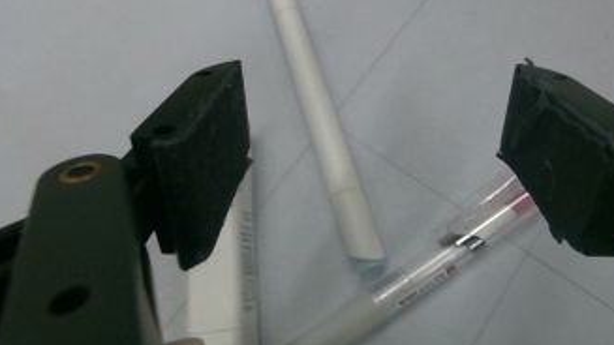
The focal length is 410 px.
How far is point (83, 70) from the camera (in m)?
0.204
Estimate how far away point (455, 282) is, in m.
0.146
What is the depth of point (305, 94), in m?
0.178
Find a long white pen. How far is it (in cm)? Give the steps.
Pixel: (338, 171)
Edge pixels: (308, 125), (337, 115)
Size in pixels = √((337 − 308)² + (125 − 115)²) = 31 px
Real size ≈ 1.3 cm
Depth = focal length × real size / size in pixels = 410 × 1.3 / 31 = 17.2 cm
